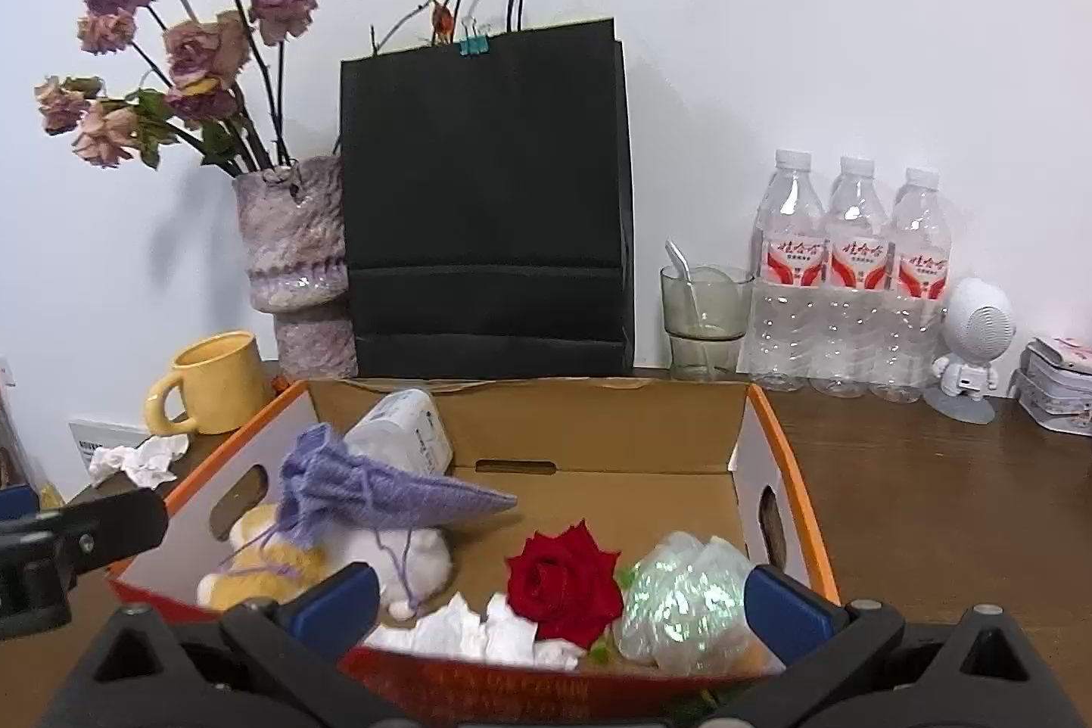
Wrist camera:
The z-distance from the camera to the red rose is 25 cm.
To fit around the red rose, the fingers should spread 6 cm.
